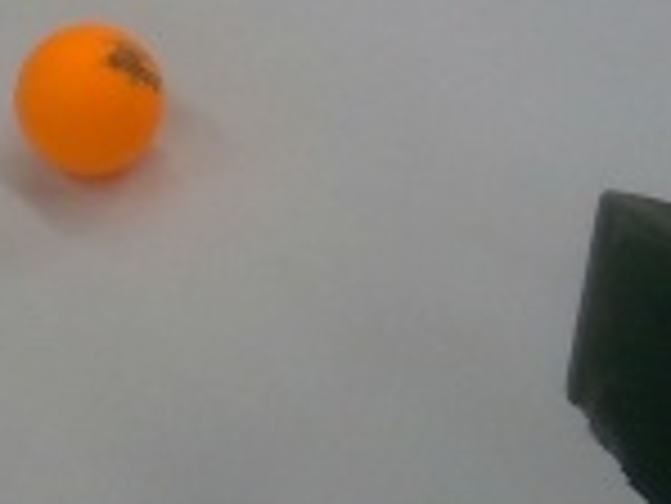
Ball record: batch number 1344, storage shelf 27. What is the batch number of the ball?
Batch number 1344
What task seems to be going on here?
The gripper may be about to approach or pick up the ball.
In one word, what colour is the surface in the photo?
Grey
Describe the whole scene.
An orange ball with a dark printed mark rests on a plain, pale grey surface at the upper left. A dark, angular object, probably part of the gripper, comes in from the right edge. The rest of the surface is empty.
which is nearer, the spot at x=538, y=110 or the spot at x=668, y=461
spot at x=668, y=461
